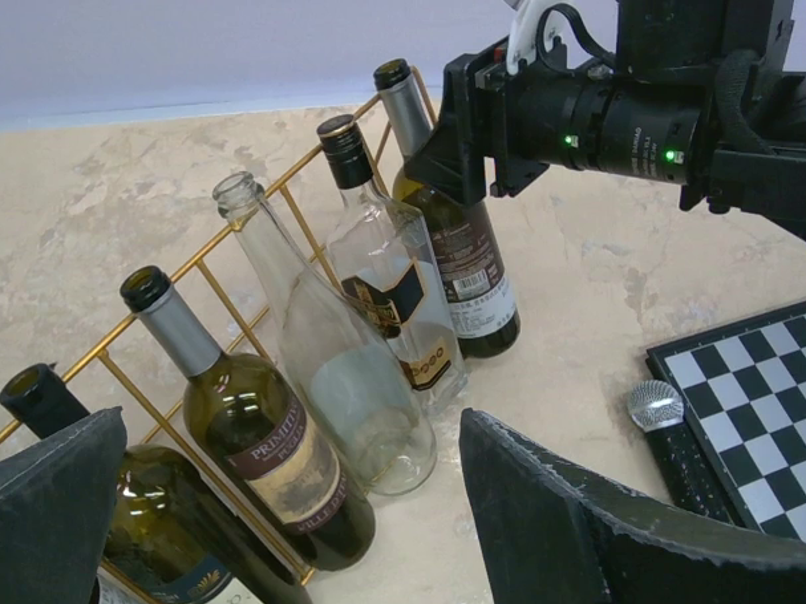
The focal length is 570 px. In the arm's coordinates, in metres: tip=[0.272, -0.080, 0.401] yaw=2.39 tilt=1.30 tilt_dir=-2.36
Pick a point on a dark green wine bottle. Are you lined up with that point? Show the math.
Dark green wine bottle: at (182, 547)
Going straight down, the gripper lands at: (252, 533)
Offset right in the picture ≈ -0.043 m
Offset up in the picture ≈ -0.014 m
Picture right, in the arm's axes = (cos(yaw), sin(yaw)) = (cos(2.39), sin(2.39)) = (-0.731, 0.683)
Picture up, in the arm's axes = (-sin(yaw), cos(yaw)) = (-0.683, -0.731)
Move = offset right · picture right + offset up · picture up = -0.043 · (-0.731, 0.683) + (-0.014) · (-0.683, -0.731) = (0.041, -0.019) m
Target = tip + move = (0.272, -0.080) + (0.041, -0.019) = (0.313, -0.099) m
Distance to move = √(0.041² + (-0.019)²) = 0.045 m
Lined up (within 0.02 m)? 0.045 ≥ 0.02, so no
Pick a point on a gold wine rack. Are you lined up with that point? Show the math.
Gold wine rack: at (100, 352)
Going straight down, the gripper lands at: (252, 533)
Offset right in the picture ≈ -0.097 m
Offset up in the picture ≈ 0.090 m
Picture right, in the arm's axes = (cos(yaw), sin(yaw)) = (cos(2.39), sin(2.39)) = (-0.731, 0.683)
Picture up, in the arm's axes = (-sin(yaw), cos(yaw)) = (-0.683, -0.731)
Move = offset right · picture right + offset up · picture up = -0.097 · (-0.731, 0.683) + 0.090 · (-0.683, -0.731) = (0.009, -0.132) m
Target = tip + move = (0.272, -0.080) + (0.009, -0.132) = (0.281, -0.212) m
Distance to move = √(0.009² + (-0.132)²) = 0.132 m
Lined up (within 0.02 m)? 0.132 ≥ 0.02, so no
